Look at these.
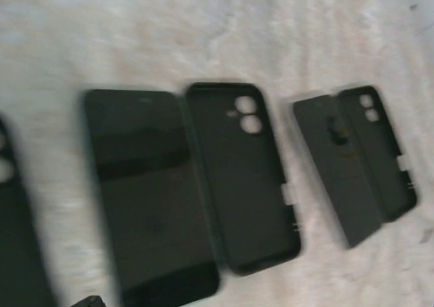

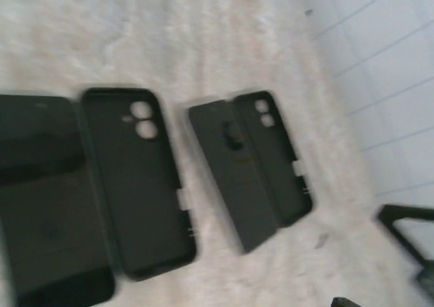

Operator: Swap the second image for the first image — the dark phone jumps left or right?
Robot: right
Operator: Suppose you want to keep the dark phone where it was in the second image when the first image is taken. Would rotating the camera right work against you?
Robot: no
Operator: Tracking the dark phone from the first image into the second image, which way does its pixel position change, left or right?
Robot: left
